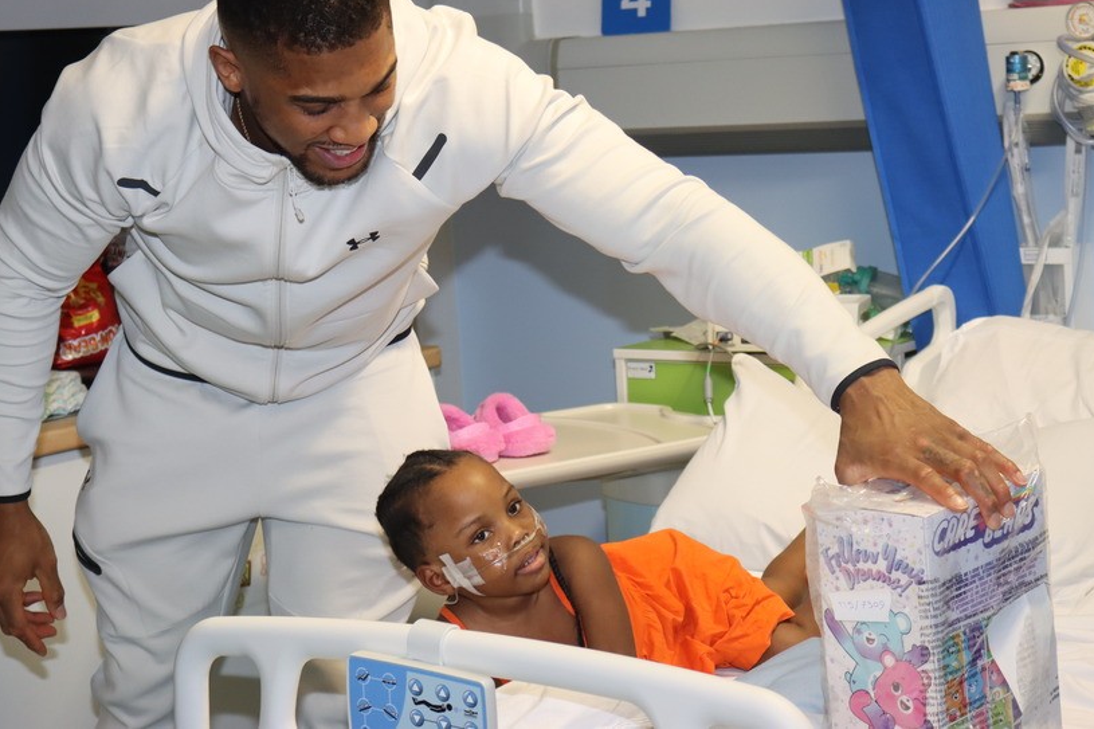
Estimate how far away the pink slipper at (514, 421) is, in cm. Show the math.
Edge pixels: (484, 399), (545, 453)
Real span across the view ≈ 16.0 cm
Apparent span = √((545 − 484)² + (453 − 399)²) = 81 px
Focal length ≈ 1500 px
Depth = focal length × real span / apparent span = 1500 × 16.0 / 81 = 296.3 cm
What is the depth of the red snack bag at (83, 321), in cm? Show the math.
Edge pixels: (98, 260), (81, 369)
Real span across the view ≈ 22.3 cm
Apparent span = √((98 − 81)² + (369 − 260)²) = 110 px
Depth = focal length × real span / apparent span = 1500 × 22.3 / 110 = 304.1 cm
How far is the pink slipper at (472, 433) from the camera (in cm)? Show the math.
Edge pixels: (442, 412), (504, 443)
Real span across the view ≈ 13.3 cm
Apparent span = √((504 − 442)² + (443 − 412)²) = 69 px
Depth = focal length × real span / apparent span = 1500 × 13.3 / 69 = 289.1 cm
